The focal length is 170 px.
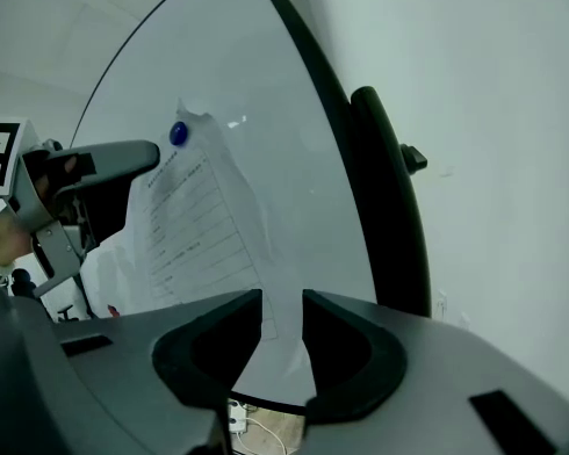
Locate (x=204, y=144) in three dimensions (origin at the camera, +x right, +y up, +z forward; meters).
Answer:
(-0.084, 0.086, 0.161)

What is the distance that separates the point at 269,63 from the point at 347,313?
211mm

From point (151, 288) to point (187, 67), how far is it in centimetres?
32.3

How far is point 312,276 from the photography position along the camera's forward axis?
140 millimetres

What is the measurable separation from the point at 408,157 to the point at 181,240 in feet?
0.737

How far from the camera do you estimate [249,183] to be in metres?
0.148

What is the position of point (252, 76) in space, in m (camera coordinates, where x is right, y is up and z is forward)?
(-0.031, 0.150, 0.135)

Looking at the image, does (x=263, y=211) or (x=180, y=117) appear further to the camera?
(x=180, y=117)

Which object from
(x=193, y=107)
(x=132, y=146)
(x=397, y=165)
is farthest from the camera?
(x=193, y=107)

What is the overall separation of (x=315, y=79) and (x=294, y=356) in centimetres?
24.6

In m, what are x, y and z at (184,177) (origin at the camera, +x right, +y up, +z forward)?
(-0.114, 0.055, 0.176)

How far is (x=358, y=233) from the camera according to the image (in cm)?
12.6

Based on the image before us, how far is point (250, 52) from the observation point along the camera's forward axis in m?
0.132

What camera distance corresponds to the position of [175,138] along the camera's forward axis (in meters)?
0.168

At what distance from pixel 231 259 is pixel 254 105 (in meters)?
0.147

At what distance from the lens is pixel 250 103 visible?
14.0 centimetres

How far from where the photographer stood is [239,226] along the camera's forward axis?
15.4 centimetres

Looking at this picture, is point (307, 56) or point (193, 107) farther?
point (193, 107)

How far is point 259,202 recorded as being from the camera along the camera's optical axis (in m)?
0.146

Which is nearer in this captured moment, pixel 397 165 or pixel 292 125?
pixel 397 165

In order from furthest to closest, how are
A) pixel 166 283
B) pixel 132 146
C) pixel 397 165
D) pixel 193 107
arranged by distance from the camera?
pixel 166 283 → pixel 193 107 → pixel 132 146 → pixel 397 165

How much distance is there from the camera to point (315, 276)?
0.457ft

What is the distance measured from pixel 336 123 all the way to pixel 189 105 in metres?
0.176
